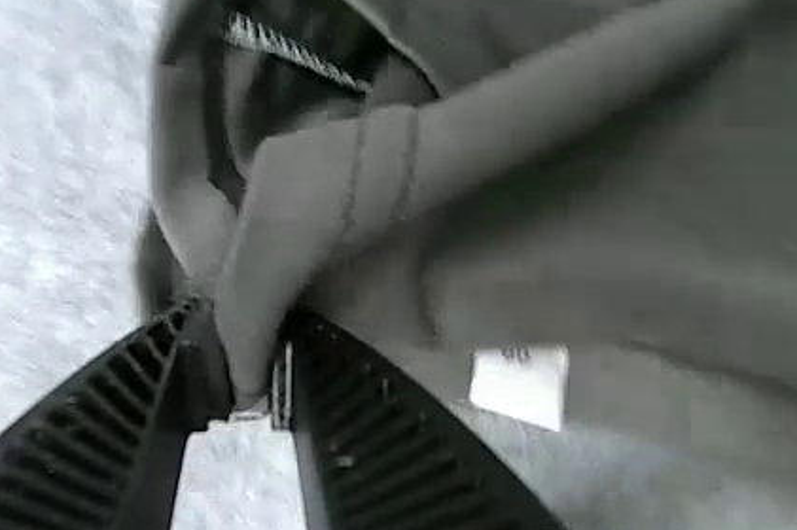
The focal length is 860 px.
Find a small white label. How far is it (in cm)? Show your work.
Location: (517, 385)
Opposite edges: (469, 380), (566, 389)
Span in pixels = sqrt((566 - 469)**2 + (389 - 380)**2) = 97 px
Physical span ~ 2.3 cm
Depth = focal length * physical span / span in pixels = 860 * 2.3 / 97 = 20.4 cm
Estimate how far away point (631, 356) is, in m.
0.200
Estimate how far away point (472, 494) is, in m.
0.088
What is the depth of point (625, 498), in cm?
26.5
